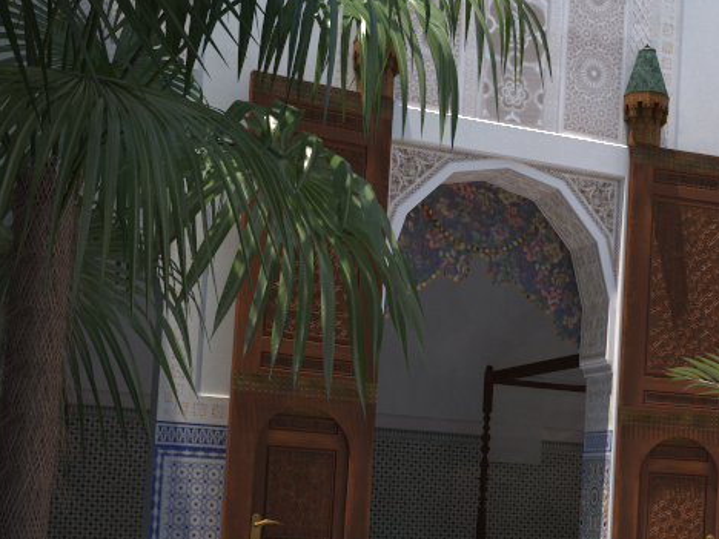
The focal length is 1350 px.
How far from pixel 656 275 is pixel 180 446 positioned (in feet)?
6.99

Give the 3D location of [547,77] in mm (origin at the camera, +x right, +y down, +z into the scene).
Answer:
(798, -806, 5777)

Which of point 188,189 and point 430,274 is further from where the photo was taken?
point 430,274

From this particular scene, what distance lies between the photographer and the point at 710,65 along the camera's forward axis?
6044mm

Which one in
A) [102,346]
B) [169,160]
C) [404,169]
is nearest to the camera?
[169,160]

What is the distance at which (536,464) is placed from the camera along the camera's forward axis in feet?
27.2

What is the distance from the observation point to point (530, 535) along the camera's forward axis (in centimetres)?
841

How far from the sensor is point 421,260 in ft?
19.0

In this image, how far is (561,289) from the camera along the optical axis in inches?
235

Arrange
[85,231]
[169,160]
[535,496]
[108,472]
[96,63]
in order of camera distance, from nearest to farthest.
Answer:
1. [85,231]
2. [169,160]
3. [96,63]
4. [108,472]
5. [535,496]

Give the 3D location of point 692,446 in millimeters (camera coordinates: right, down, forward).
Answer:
(1423, 750, 5630)

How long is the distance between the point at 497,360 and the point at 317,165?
468 cm

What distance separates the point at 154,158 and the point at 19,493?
1.26 m

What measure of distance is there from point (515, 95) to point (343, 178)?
2.12 meters

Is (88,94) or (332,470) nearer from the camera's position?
(88,94)

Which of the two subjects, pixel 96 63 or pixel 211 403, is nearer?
pixel 96 63

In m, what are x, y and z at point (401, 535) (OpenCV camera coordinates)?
(0.25, 1.62, 8.16)

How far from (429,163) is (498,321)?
314 cm

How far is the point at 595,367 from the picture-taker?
5821 millimetres

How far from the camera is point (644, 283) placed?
5.69 meters

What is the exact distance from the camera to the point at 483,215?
232 inches

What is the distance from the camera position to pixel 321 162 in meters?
4.00

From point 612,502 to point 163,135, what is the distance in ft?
10.6
